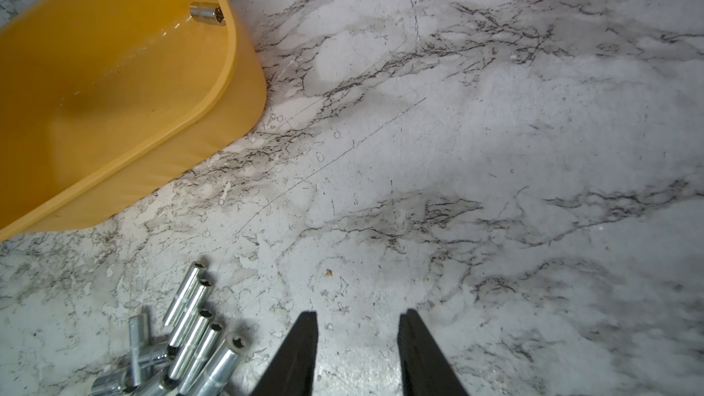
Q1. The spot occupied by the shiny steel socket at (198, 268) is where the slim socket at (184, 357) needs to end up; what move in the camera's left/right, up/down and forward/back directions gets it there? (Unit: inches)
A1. right: 0.1 inches, up: 2.3 inches and forward: 0.5 inches

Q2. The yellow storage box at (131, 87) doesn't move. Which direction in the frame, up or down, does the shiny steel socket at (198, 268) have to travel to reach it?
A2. up

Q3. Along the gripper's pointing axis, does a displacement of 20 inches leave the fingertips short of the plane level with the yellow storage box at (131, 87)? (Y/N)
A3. N

